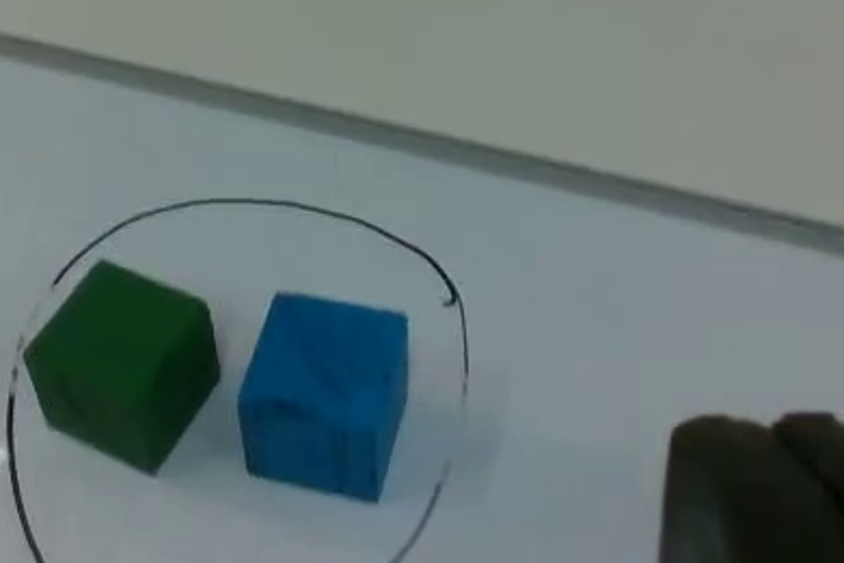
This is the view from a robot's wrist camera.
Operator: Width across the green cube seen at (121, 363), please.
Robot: 69 millimetres
